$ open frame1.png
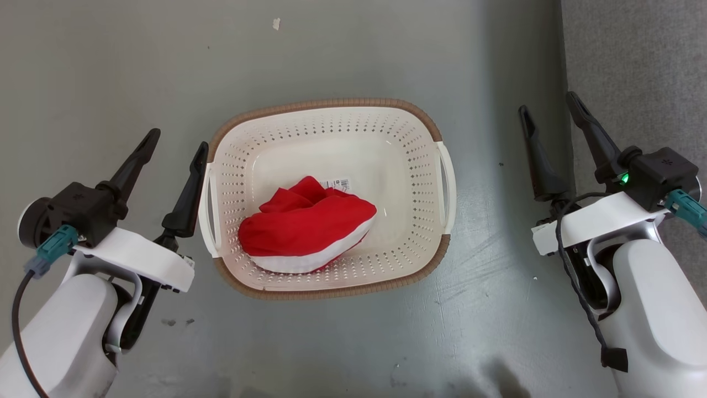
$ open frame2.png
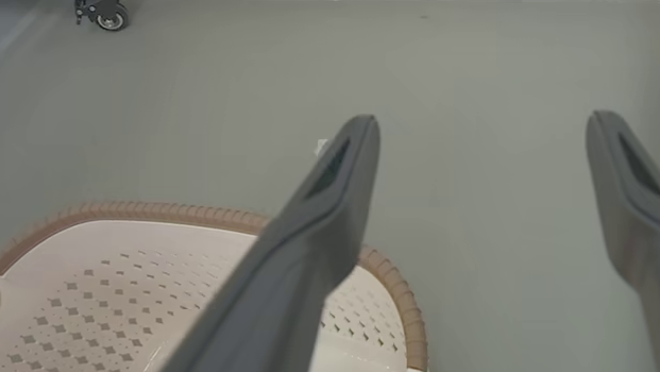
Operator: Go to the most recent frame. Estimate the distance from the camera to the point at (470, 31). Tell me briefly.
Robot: It's about 58.4 cm away.
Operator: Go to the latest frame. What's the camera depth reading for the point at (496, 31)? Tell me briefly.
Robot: About 57.2 cm from the camera.
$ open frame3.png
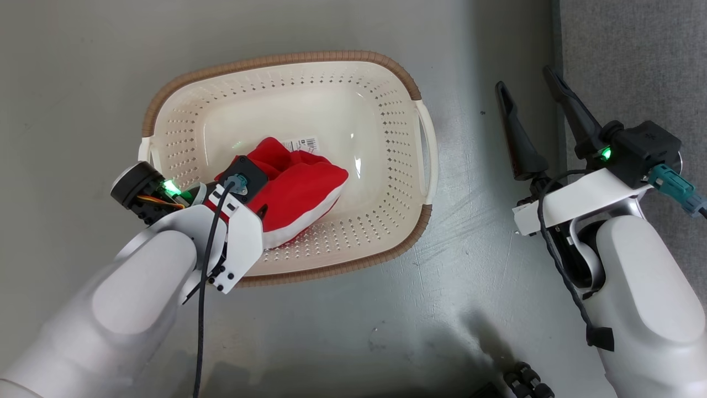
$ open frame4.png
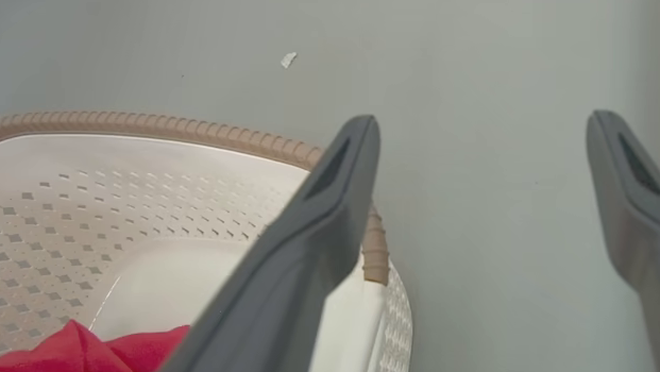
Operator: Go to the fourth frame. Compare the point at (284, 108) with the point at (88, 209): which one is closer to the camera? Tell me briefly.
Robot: It's the point at (88, 209).
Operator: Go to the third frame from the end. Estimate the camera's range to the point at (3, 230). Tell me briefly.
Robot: About 64.6 cm from the camera.
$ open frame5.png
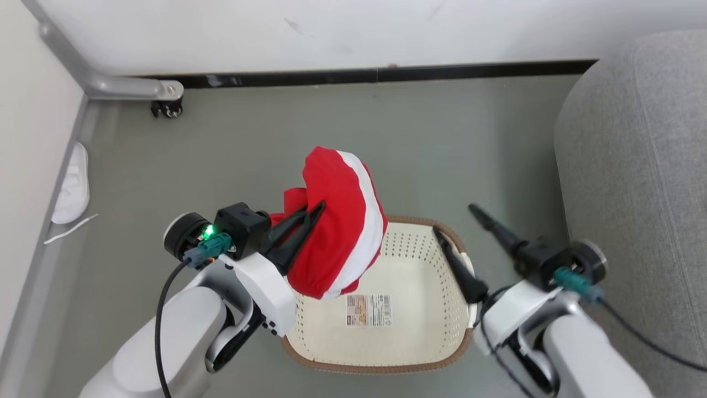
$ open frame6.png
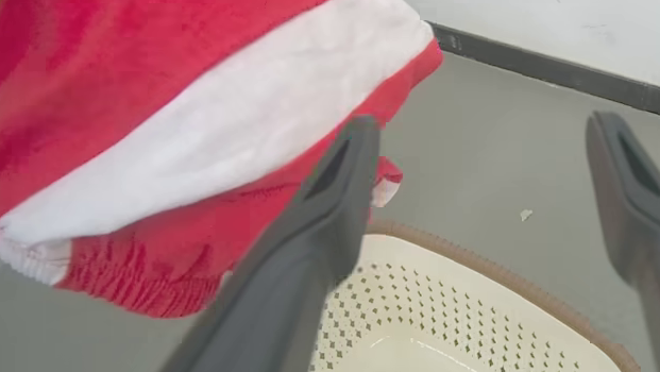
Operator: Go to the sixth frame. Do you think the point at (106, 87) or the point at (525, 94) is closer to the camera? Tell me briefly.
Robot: Should be the point at (106, 87).
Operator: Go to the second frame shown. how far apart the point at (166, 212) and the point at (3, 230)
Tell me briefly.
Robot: Straight line: 37.3 cm.
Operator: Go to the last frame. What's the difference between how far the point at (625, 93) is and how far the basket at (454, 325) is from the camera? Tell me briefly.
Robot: About 17.1 cm.
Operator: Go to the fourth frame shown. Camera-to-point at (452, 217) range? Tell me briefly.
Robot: Maybe 39.2 cm.
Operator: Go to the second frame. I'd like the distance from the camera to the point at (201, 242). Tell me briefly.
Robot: Somewhere near 37.7 cm.
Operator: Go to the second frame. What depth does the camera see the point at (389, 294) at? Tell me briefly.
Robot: Maybe 28.5 cm.
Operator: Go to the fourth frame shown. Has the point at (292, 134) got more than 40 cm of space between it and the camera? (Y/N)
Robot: Y.
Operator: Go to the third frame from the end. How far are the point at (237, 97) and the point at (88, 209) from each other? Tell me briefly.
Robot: Approximately 16.1 cm.
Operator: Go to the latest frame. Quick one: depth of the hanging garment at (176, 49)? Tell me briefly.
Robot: The depth is 15.5 cm.
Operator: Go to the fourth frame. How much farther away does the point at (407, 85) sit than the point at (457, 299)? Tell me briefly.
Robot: About 8.7 cm.
